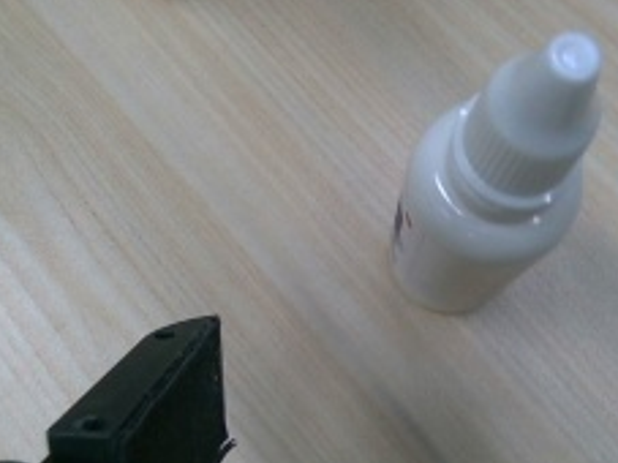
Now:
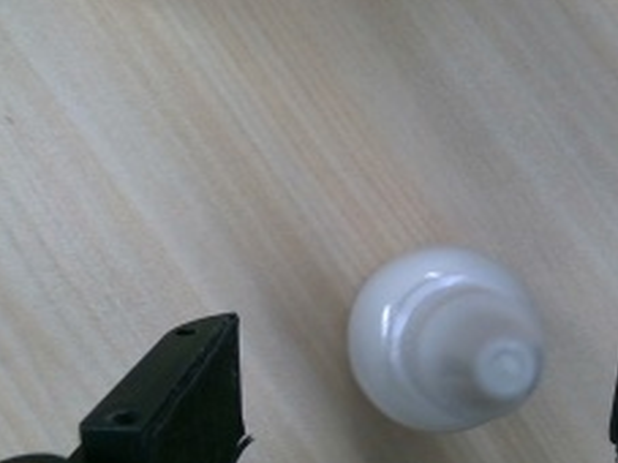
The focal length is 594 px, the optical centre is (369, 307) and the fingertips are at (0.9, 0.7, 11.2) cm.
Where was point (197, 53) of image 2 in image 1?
[230, 43]
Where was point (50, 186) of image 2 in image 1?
[102, 165]
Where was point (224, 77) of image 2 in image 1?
[255, 60]
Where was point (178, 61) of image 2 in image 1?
[214, 50]
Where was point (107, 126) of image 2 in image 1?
[153, 109]
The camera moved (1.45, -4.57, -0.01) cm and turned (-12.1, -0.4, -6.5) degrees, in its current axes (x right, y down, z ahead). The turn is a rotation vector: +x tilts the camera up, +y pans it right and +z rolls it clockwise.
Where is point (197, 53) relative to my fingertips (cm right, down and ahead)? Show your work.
Same point in image 1: (230, 43)
Lens distortion: small
Without the rotation = (230, 43) rotated by (12.1, 0.4, 6.5) degrees = (259, -141)
Disparity in y = -141 − 53 = -194 px
Pixels from centre = -141 − 307 = -448 px
Depth = (focal length × move down − pixels from centre × move ahead) / disparity = (594 × (-4.57) − (-448) × (-0.01)) / (-194) = (-2714.58 − 4.48) / (-194) = -2719.06 / (-194) = 14.0 cm
Right of the camera = (x − centre x) × depth / focal length = (197 − 369) × 14.0 / 594 = -4.1 cm
Down from the camera = (y − centre y) × depth / focal length = (53 − 307) × 14.0 / 594 = -6.0 cm
From the fingertips = (right, down, depth) − fingertips = (-4.1, -6.0, 14.0) − (0.9, 0.7, 11.2) = (-5.0, -6.7, 2.8) cm
Between the fingers? no
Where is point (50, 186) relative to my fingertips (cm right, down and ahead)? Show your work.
Same point in image 1: (102, 165)
Lens distortion: small
Without the rotation = (102, 165) rotated by (12.1, 0.4, 6.5) degrees = (112, -9)
Disparity in y = -9 − 186 = -195 px
Pixels from centre = -9 − 307 = -316 px
Depth = (focal length × move down − pixels from centre × move ahead) / disparity = (594 × (-4.57) − (-316) × (-0.01)) / (-195) = (-2714.58 − 3.16) / (-195) = -2717.74 / (-195) = 13.9 cm
Right of the camera = (x − centre x) × depth / focal length = (50 − 369) × 13.9 / 594 = -7.5 cm
Down from the camera = (y − centre y) × depth / focal length = (186 − 307) × 13.9 / 594 = -2.8 cm
From the fingertips = (right, down, depth) − fingertips = (-7.5, -2.8, 13.9) − (0.9, 0.7, 11.2) = (-8.4, -3.5, 2.7) cm
Between the fingers? no
